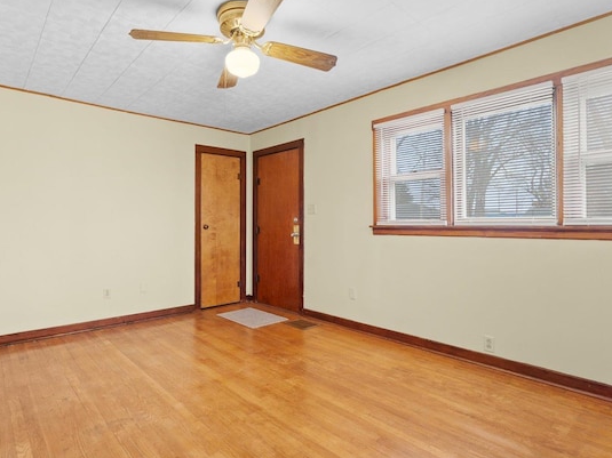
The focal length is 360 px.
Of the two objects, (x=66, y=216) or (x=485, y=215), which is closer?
(x=485, y=215)

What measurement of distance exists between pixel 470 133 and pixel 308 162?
1.98 metres

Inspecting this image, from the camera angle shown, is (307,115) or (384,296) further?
(307,115)

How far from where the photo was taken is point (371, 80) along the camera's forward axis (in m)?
3.53

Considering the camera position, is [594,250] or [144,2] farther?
[594,250]

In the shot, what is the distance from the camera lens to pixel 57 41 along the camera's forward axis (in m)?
2.58

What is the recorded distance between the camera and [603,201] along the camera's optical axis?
2563mm

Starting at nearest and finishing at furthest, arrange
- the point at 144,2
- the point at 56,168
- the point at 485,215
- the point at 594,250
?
the point at 144,2 → the point at 594,250 → the point at 485,215 → the point at 56,168

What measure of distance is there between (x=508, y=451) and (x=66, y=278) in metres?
4.10

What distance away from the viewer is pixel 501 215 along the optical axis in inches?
120

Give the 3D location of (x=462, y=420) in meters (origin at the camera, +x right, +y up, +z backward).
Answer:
(0.92, -1.14, -2.22)

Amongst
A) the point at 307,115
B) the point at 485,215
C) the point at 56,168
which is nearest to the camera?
the point at 485,215

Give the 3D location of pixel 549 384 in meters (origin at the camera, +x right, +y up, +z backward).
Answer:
(1.74, -1.11, -2.72)

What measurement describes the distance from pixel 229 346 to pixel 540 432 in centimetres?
242

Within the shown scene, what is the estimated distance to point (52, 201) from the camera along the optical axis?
3.68 m

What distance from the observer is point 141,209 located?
172 inches

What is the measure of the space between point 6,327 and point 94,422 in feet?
7.00

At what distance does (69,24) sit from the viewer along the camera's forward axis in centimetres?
237

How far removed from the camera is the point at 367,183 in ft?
12.9

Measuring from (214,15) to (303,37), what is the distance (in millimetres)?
671

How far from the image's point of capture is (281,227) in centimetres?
500

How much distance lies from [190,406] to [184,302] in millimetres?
2576

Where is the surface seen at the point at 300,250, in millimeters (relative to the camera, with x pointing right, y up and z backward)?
(-83, -281, -4715)
